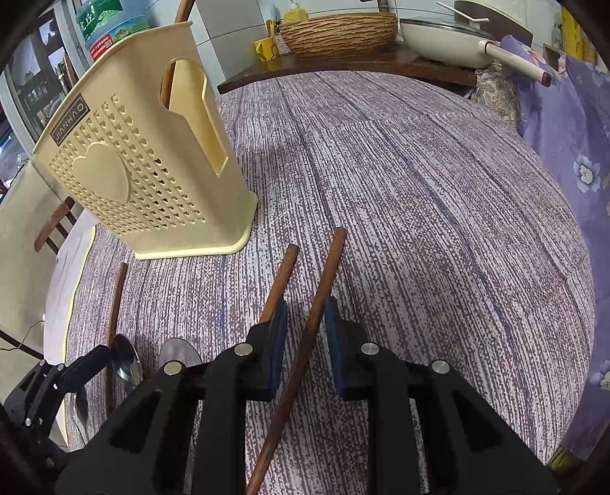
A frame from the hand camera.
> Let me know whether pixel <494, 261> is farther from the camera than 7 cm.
Yes
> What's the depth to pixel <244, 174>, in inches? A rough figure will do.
9 in
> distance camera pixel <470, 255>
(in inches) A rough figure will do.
5 in
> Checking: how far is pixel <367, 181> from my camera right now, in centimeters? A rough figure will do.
18 cm
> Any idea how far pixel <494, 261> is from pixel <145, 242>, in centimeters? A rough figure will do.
27 cm
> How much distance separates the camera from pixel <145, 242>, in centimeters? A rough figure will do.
17 cm
